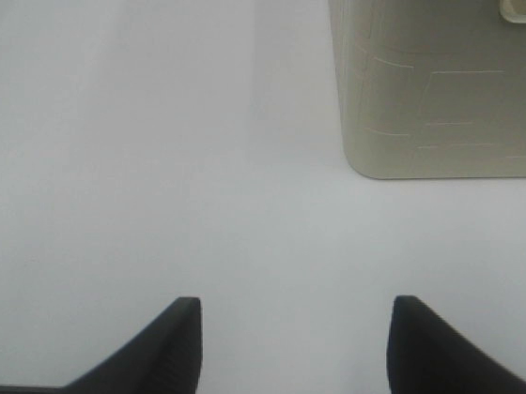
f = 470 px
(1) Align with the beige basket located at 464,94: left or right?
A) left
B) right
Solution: B
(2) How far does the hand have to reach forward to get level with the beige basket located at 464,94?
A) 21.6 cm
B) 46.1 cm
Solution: A
